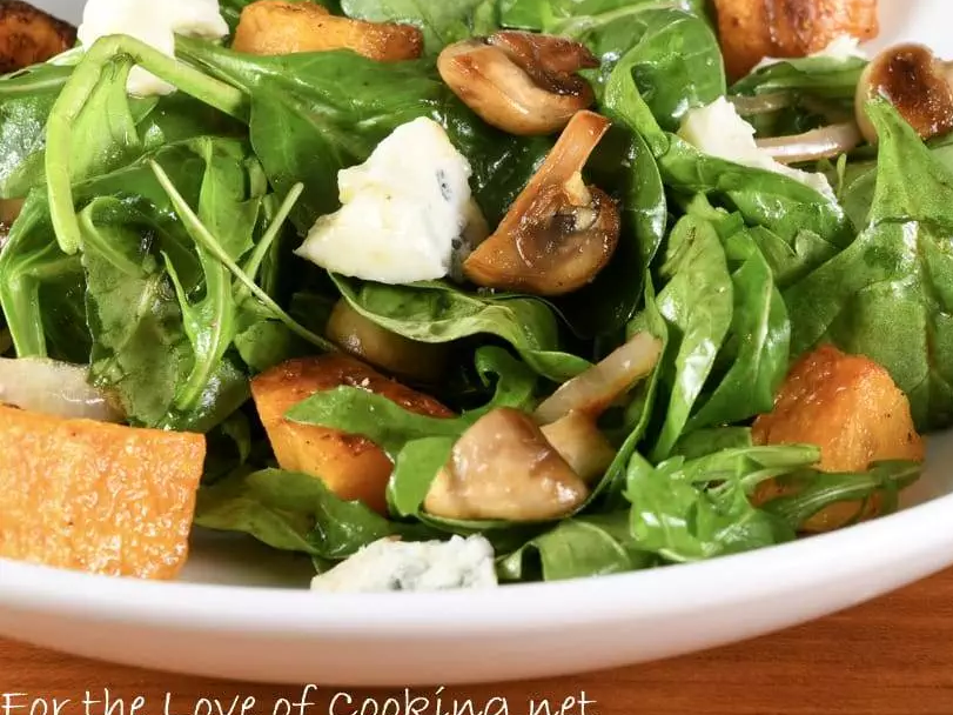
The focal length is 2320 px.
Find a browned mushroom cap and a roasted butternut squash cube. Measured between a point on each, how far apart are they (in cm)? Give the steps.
Browned mushroom cap: at (552, 224), depth ≈ 35.3 cm
Roasted butternut squash cube: at (333, 445), depth ≈ 33.1 cm
Difference across the image ≈ 4.4 cm
Depth difference = 35.3 - 33.1 = 2.2 cm
Straight-line distance = √(difference across the image² + depth difference²) = √(4.4² + 2.2²) = 4.9 cm
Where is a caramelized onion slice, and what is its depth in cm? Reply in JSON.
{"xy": [592, 401], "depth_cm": 34.3}
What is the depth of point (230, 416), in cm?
35.5
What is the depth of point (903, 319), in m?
0.354
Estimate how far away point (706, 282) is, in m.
0.341
